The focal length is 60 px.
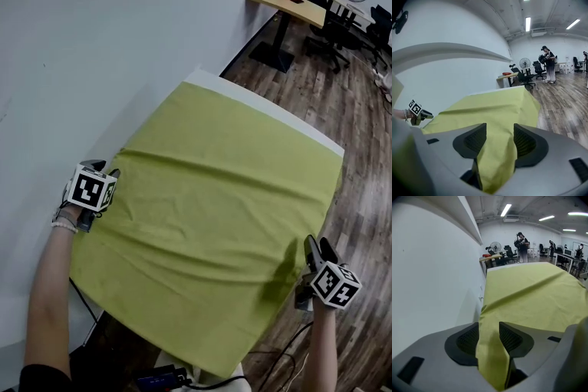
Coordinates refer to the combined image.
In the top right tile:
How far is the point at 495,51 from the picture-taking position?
1426 millimetres

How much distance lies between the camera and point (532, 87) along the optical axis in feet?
5.825

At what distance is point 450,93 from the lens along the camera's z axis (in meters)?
0.704

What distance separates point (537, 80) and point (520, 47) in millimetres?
2870

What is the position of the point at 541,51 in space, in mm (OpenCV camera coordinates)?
(3351, -3222, 2243)

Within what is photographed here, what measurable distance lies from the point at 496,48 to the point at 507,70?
132.8 centimetres

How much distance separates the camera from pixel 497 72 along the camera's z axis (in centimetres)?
179.2

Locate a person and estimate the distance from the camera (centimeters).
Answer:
[548,63], 123.2 centimeters

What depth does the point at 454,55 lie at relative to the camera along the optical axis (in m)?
0.709

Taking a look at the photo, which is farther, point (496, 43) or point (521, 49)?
point (521, 49)

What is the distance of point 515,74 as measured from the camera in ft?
4.414

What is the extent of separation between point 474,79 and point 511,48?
14.833ft

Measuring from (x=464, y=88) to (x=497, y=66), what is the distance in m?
1.441

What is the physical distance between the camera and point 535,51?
2508 mm

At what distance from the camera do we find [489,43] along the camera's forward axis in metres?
1.204

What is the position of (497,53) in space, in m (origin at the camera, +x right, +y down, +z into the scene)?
(0.173, -1.382, 1.522)

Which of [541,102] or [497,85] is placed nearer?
[541,102]

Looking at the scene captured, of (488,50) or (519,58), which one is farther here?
(519,58)
